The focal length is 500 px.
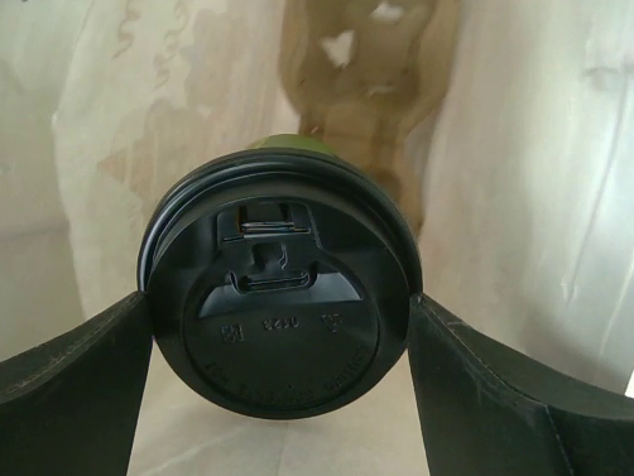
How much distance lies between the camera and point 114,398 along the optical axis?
0.110 meters

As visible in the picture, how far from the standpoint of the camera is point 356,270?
13.8 centimetres

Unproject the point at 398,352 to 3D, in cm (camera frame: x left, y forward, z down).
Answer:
(-2.5, 15.1, 3.5)

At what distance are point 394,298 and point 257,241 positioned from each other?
43 mm

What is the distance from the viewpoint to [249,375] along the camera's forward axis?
150 millimetres

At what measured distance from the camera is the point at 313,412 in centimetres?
15.6

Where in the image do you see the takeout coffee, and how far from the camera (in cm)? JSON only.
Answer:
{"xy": [279, 326], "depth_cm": 14.4}

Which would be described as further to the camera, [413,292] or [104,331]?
[413,292]

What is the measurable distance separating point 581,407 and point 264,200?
0.282 ft

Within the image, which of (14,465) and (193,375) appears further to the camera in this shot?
(193,375)

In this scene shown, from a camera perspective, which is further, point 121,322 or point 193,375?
point 193,375

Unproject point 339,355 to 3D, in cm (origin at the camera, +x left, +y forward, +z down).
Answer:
(-0.7, 14.8, 3.5)

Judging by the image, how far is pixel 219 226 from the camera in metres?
0.130

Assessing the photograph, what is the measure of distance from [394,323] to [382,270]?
0.018 metres

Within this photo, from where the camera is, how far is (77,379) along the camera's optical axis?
0.092 m

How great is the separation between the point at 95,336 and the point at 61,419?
0.020 meters

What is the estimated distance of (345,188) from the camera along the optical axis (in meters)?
0.137

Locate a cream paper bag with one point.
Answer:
[527,121]

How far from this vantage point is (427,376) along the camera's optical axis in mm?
121
